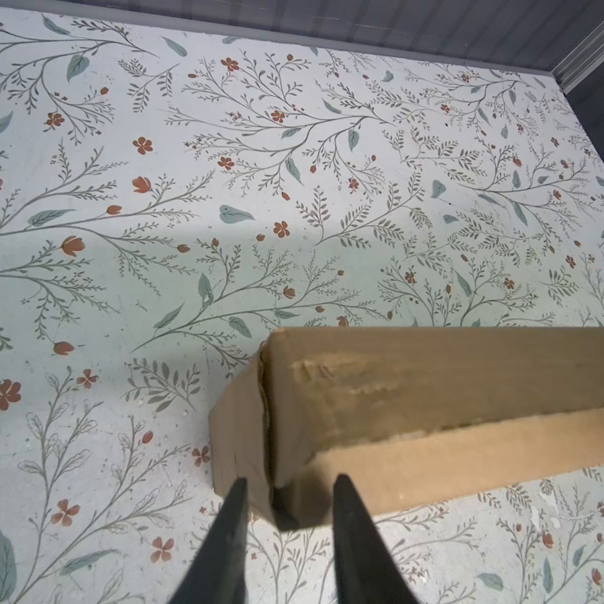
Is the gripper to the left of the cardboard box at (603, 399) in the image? yes
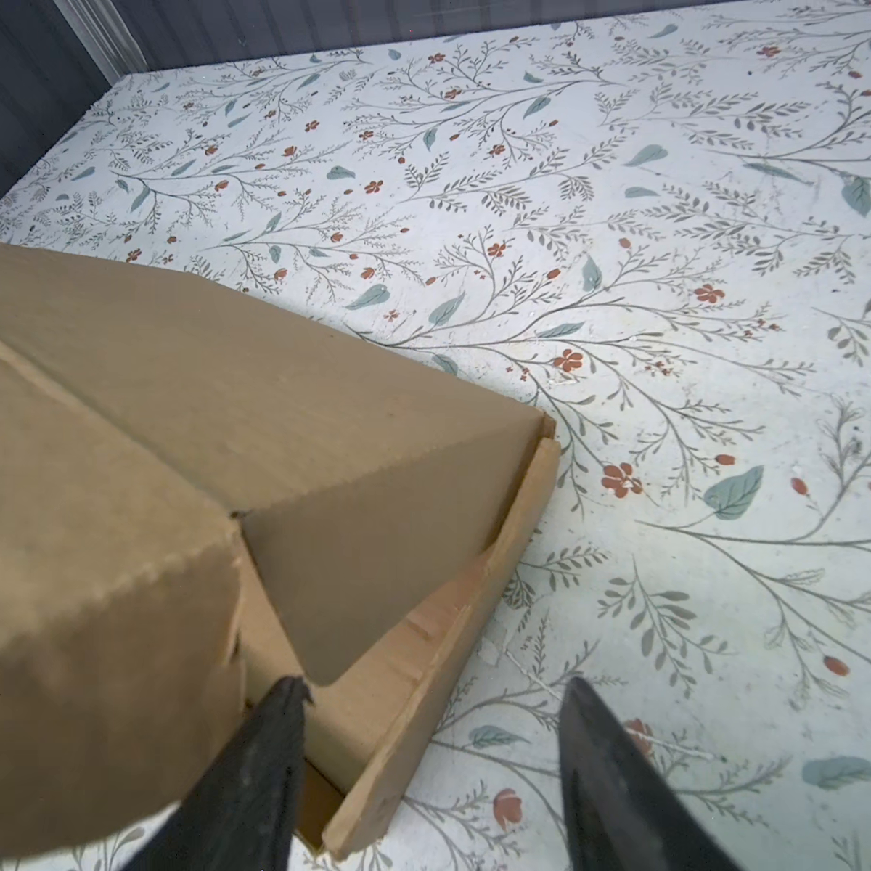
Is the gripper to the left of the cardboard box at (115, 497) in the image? no
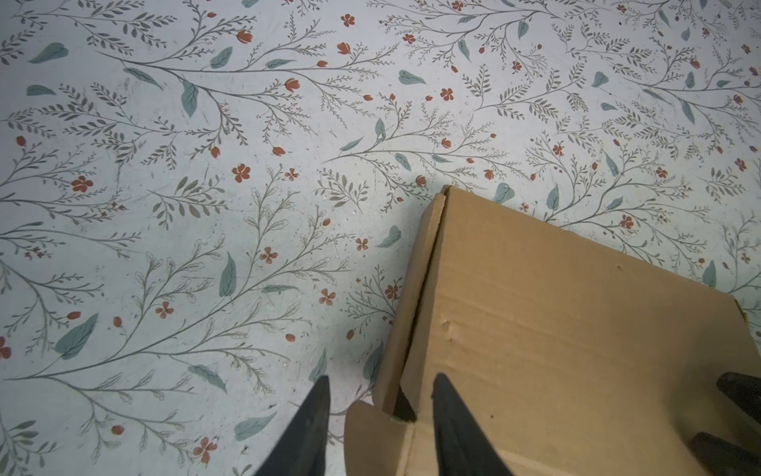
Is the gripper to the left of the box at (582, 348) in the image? yes
